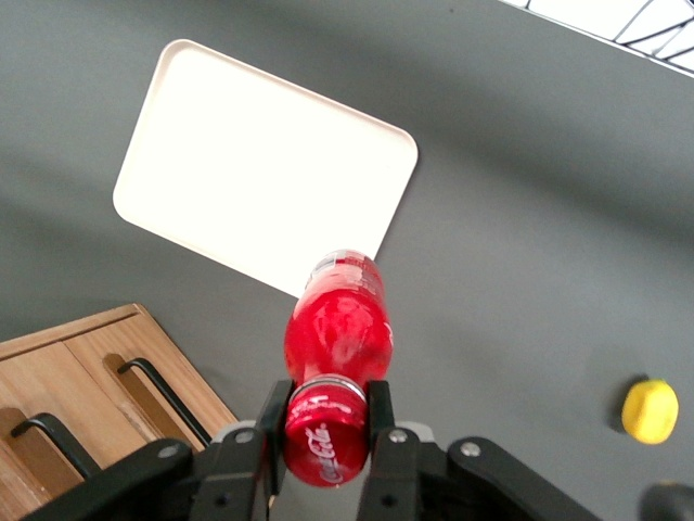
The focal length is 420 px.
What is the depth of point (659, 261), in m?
0.548
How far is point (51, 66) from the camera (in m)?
0.576
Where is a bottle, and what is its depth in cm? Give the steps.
Position in the image: (338, 337)
Opposite edges: (287, 368), (386, 368)
Apparent size = 386 - 287 = 99 px
True size ≈ 3.9 cm
Depth = focal length × true size / apparent size = 420 × 3.9 / 99 = 16.5 cm
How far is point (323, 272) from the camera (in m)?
0.210
